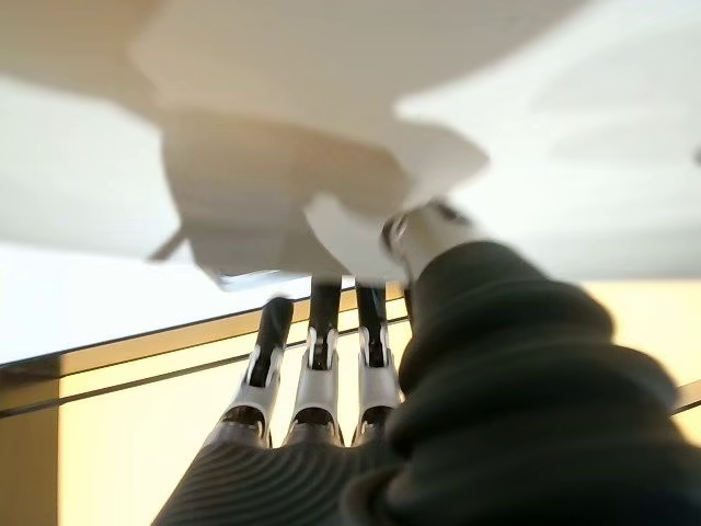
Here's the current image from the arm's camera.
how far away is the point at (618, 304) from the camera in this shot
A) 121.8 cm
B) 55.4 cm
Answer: B)
